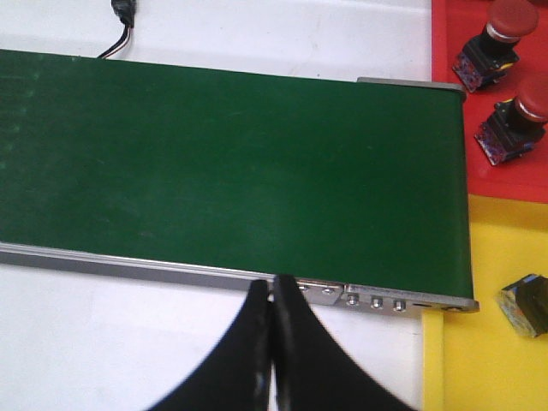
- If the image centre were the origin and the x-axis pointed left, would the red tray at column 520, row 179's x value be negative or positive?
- Negative
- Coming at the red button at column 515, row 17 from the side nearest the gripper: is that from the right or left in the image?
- Left
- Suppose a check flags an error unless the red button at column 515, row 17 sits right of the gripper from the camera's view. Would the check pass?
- Yes
